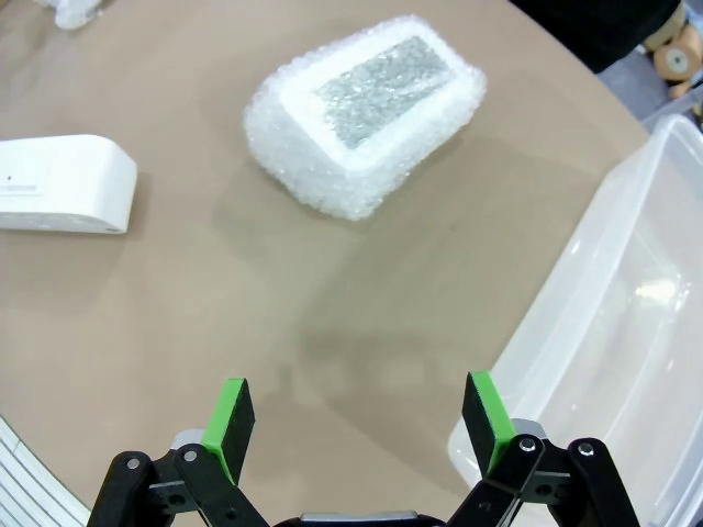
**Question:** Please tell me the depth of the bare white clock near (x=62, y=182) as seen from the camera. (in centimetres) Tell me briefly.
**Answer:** The distance from the camera to the bare white clock near (x=62, y=182) is 17.8 centimetres.

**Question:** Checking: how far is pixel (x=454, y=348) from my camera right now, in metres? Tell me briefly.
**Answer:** Pixel (x=454, y=348) appears at a camera distance of 0.270 metres.

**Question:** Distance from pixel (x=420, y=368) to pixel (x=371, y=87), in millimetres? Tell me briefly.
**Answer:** Pixel (x=420, y=368) lies at a distance from pixel (x=371, y=87) of about 183 millimetres.

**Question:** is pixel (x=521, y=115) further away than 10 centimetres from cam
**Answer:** yep

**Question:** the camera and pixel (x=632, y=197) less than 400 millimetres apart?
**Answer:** yep

